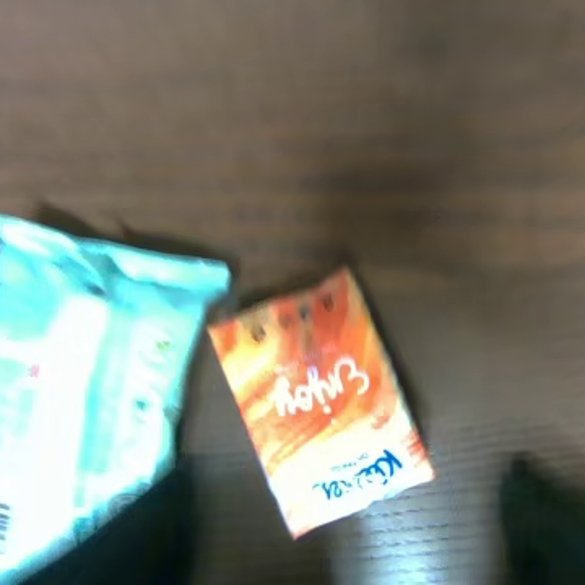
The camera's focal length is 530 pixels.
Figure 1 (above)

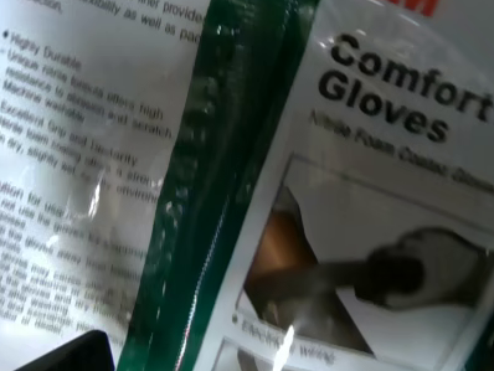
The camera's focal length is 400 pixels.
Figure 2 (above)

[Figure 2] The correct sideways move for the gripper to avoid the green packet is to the left.
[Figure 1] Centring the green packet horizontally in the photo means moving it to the right.
